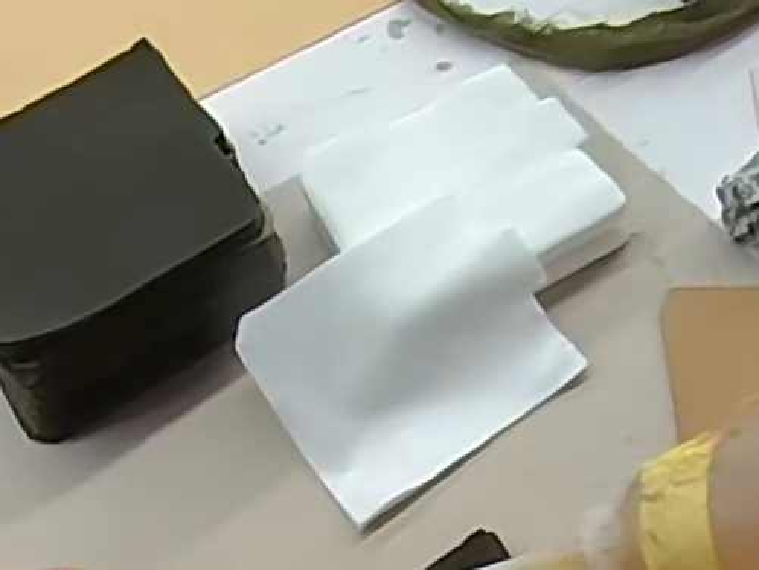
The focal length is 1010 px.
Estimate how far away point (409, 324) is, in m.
0.447
